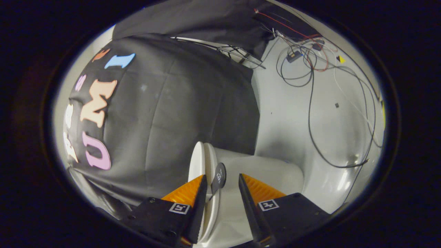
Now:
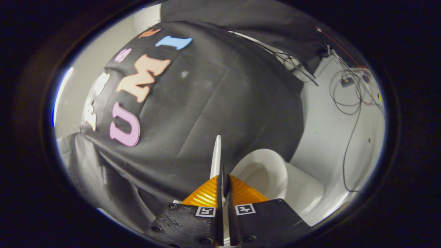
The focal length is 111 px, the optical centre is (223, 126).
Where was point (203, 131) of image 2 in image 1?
[158, 140]
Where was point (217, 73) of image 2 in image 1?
[158, 82]
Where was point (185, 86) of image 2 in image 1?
[133, 103]
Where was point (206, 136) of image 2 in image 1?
[162, 144]
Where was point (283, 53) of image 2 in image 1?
[227, 46]
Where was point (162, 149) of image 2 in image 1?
[132, 165]
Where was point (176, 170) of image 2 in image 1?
[150, 182]
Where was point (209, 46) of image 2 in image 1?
[150, 58]
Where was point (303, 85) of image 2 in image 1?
[253, 72]
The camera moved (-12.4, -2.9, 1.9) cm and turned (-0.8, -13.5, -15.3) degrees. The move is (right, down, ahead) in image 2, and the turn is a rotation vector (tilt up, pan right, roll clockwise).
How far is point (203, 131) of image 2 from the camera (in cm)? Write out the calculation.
Same point in image 1: (158, 140)
Lens distortion: too large to triangulate
Estimated depth: about 56.6 cm
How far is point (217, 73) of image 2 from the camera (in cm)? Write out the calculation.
Same point in image 1: (158, 82)
Lens distortion: too large to triangulate
Estimated depth: about 55.8 cm
